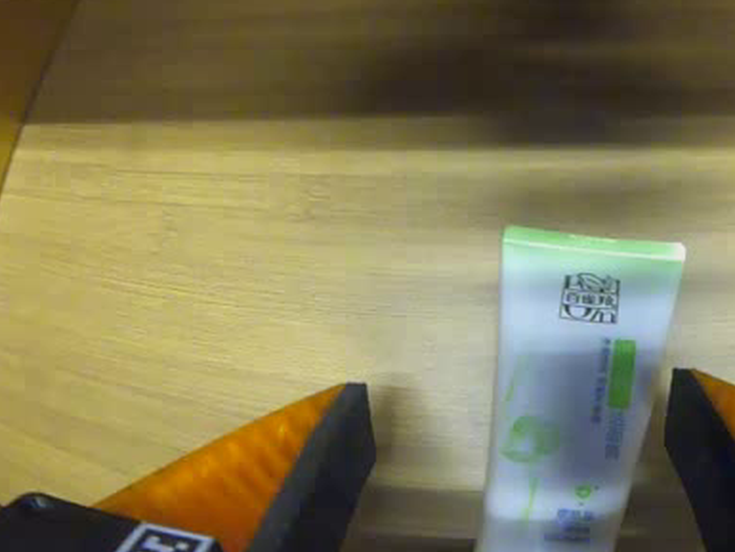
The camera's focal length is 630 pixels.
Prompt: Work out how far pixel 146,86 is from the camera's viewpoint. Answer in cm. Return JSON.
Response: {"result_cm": 27.4}

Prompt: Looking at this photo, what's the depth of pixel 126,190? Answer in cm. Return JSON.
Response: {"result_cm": 25.7}

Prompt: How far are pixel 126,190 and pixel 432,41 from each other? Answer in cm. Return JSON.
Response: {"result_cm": 15.0}

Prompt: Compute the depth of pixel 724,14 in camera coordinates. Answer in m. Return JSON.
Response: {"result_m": 0.200}

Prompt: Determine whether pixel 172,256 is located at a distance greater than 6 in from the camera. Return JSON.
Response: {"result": true}

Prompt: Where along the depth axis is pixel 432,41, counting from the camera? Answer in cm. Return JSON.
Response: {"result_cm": 23.5}

